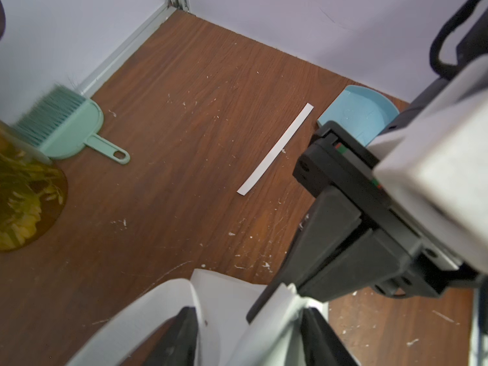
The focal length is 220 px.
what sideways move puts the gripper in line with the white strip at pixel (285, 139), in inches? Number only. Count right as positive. 2.6
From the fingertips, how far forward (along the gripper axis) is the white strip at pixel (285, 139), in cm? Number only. 33.2
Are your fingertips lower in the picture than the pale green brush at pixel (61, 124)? Yes
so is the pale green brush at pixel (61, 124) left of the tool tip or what Yes
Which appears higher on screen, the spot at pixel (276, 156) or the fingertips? The spot at pixel (276, 156)
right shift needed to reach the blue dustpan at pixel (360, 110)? Yes
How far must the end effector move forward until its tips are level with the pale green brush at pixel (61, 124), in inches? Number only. 12.1
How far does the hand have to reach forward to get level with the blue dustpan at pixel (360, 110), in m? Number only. 0.390
